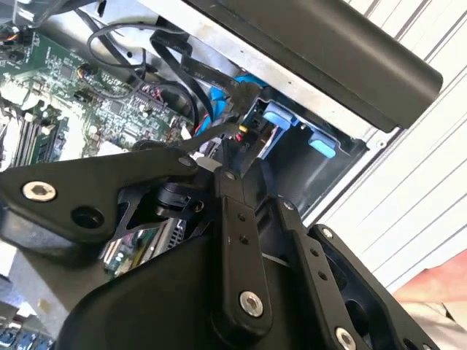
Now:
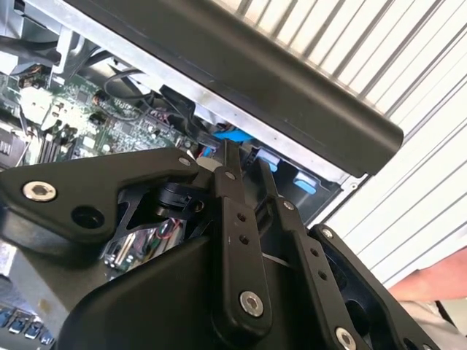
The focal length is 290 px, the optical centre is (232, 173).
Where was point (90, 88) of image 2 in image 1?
[75, 61]
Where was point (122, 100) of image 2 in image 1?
[111, 74]
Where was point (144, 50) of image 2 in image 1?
out of view
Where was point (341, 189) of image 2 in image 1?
[367, 149]
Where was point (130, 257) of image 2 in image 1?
[120, 255]
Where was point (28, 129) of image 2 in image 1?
[6, 109]
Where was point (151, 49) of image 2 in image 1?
out of view
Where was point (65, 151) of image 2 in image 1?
[46, 133]
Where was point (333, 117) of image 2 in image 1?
[360, 54]
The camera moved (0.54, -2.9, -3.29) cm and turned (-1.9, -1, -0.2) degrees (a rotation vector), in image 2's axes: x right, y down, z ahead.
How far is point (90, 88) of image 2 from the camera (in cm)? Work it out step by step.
Match in image 1: (75, 61)
Lens distortion: small
With the camera's turn undone = (75, 61) rotated by (1.9, 1, 0.2) degrees = (80, 50)
Parallax in y = 50 - 88 = -38 px
Pixels from centre = 50 - 173 = -123 px
Depth = (focal length * move down - pixels from centre * move ahead) / parallax = (290 * (-2.9) - (-123) * (-3.29)) / (-38) = (-841 - 404.67) / (-38) = -1245.67 / (-38) = 32.8 cm
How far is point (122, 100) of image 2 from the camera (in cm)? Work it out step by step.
Match in image 1: (111, 74)
Lens distortion: small
With the camera's turn undone = (111, 74) rotated by (1.9, 1, 0.2) degrees = (116, 63)
Parallax in y = 63 - 100 = -37 px
Pixels from centre = 63 - 173 = -110 px
Depth = (focal length * move down - pixels from centre * move ahead) / parallax = (290 * (-2.9) - (-110) * (-3.29)) / (-37) = (-841 - 361.9) / (-37) = -1202.9 / (-37) = 32.5 cm
